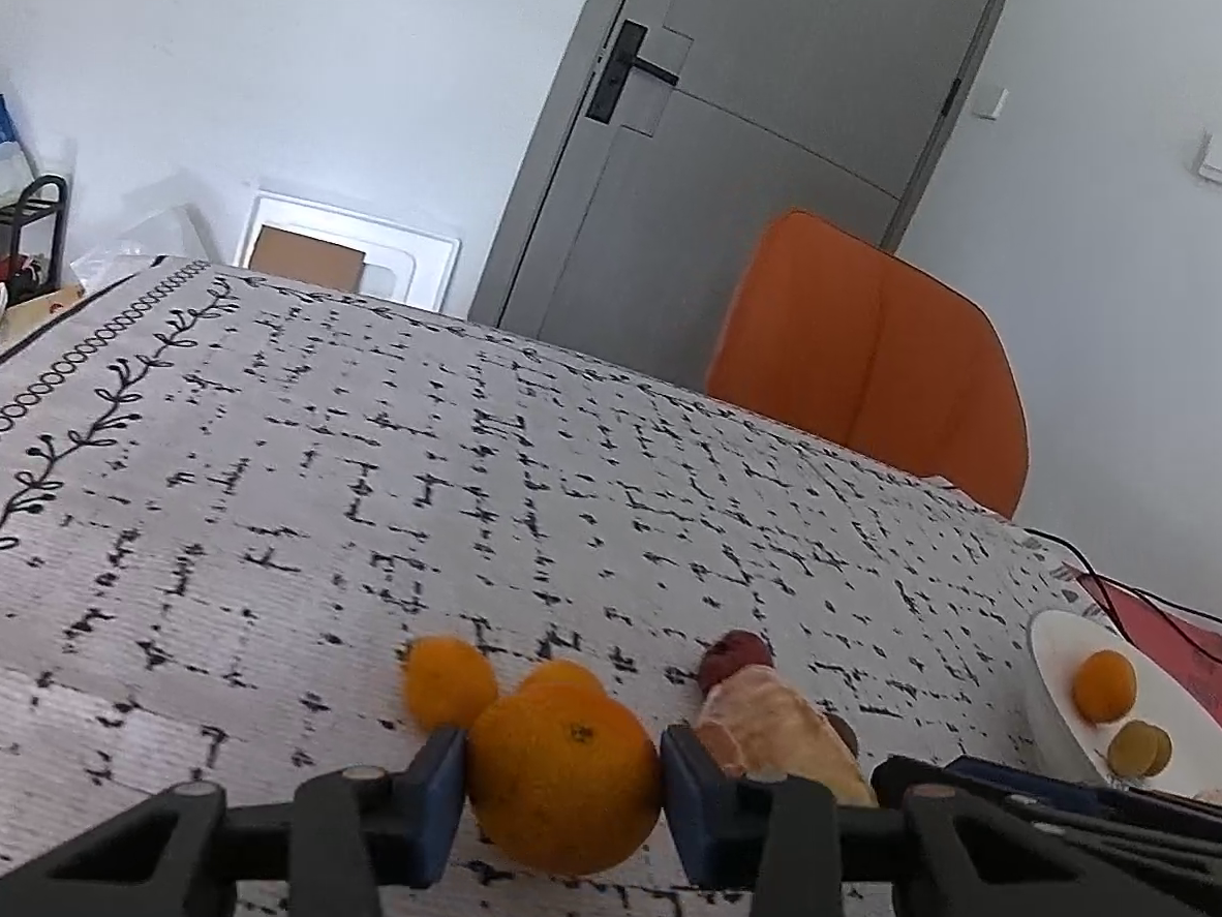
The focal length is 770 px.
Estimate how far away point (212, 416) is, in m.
0.279
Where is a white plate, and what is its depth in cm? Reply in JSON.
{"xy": [1209, 771], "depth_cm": 30.2}
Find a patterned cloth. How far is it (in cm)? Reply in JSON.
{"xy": [163, 547], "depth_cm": 20.5}
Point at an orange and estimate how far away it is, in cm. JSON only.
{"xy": [560, 766], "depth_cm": 12.6}
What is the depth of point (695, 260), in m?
1.632
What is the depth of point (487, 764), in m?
0.130
